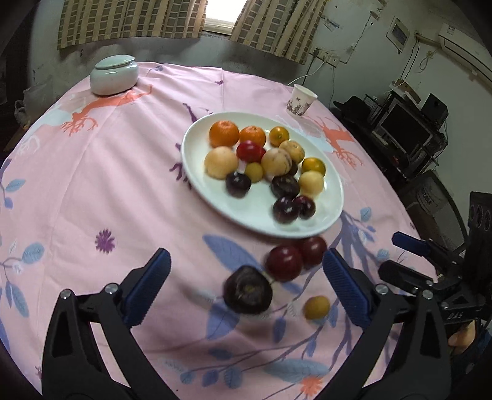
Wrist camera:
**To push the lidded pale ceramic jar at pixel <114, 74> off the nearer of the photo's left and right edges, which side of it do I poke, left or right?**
Right.

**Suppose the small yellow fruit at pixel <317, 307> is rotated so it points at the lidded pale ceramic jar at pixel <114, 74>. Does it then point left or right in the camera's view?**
Left.

